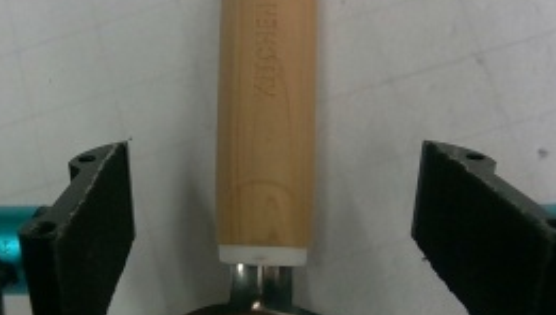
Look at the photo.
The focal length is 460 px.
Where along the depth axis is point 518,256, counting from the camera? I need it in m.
0.07 m
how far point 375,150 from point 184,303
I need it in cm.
6 cm
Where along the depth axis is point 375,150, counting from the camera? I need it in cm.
12 cm
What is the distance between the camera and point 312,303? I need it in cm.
12 cm
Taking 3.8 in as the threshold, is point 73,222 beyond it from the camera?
no
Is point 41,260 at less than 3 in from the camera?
yes
